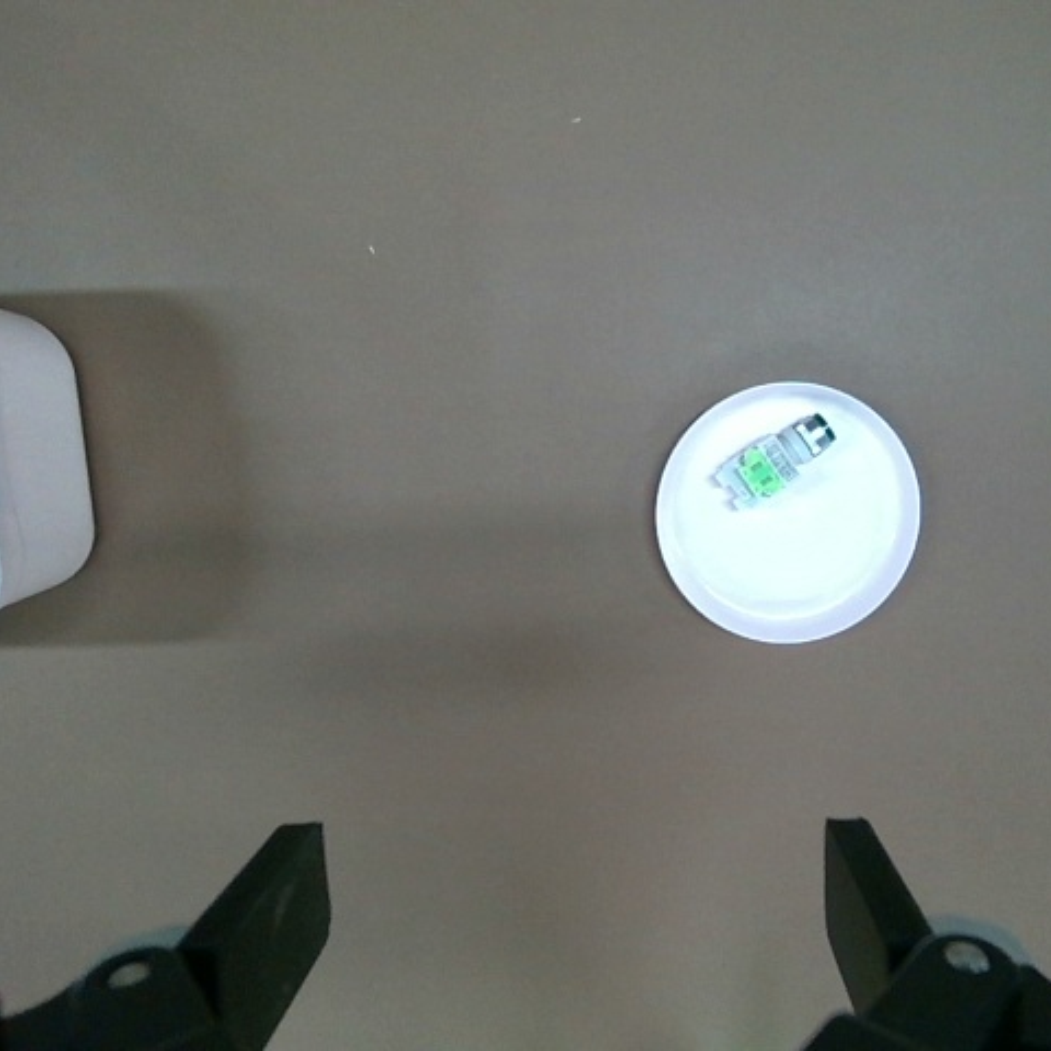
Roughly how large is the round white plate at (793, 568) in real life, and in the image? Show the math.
Actual size ≈ 18.3 cm
Edges: (657, 513), (918, 513)
Size in the image = 918 - 657 = 261 px
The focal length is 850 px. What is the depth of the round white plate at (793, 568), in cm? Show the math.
Distance = focal length × actual size / size in the image = 850 × 18.3 / 261 = 59.6 cm
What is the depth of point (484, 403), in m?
0.604
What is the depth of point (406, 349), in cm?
60.0
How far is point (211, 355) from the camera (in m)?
0.604
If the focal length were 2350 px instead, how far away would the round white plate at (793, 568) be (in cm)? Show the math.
Distance = focal length × actual size / size in the image = 2350 × 18.3 / 261 = 164.8 cm
